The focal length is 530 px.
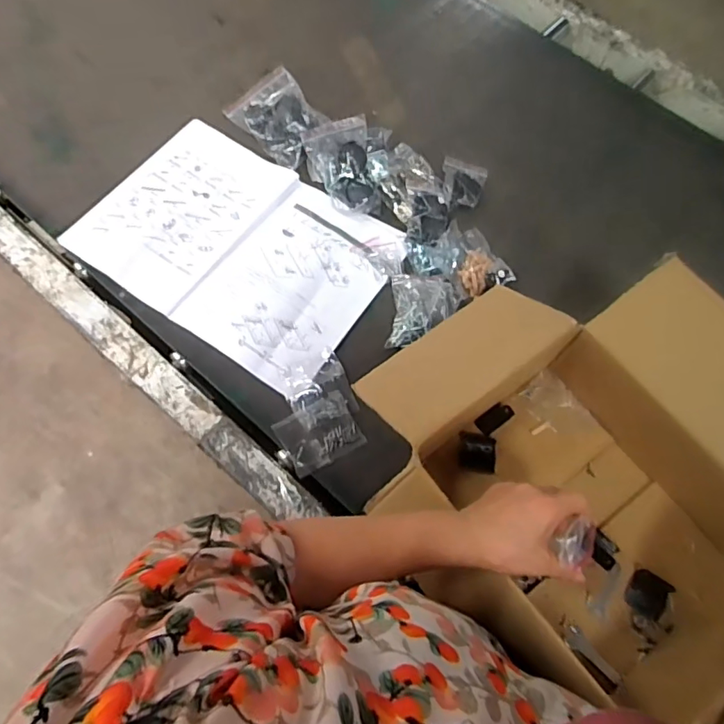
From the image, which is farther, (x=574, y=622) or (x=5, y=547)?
(x=5, y=547)

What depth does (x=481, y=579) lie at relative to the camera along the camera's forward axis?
1.637 ft

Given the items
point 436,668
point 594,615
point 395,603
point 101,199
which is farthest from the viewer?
point 101,199

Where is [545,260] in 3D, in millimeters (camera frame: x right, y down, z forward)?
(274, -152, 789)

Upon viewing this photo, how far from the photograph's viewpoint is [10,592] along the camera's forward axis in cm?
138.1

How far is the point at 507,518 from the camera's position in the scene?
0.449m

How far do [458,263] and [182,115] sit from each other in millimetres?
509

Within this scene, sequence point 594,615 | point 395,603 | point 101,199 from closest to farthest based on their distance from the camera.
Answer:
1. point 395,603
2. point 594,615
3. point 101,199

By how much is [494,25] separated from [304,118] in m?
0.450

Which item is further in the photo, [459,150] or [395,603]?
[459,150]

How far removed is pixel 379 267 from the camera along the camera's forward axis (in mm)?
751

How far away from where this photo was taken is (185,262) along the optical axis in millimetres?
737

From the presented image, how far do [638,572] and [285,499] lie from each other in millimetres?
417

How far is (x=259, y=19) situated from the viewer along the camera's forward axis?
0.931 m

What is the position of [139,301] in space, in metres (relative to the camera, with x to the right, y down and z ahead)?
(-0.298, -0.081, 0.705)

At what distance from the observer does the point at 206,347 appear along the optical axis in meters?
0.684

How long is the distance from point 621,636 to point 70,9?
121.2cm

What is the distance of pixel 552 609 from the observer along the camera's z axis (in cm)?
59.0

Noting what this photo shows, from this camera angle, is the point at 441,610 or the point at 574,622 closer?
the point at 441,610

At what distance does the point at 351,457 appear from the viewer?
64.4 centimetres

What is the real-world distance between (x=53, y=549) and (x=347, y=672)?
4.894 feet

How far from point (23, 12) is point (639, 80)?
1.091 m

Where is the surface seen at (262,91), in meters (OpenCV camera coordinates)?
(-0.160, -0.434, 0.845)
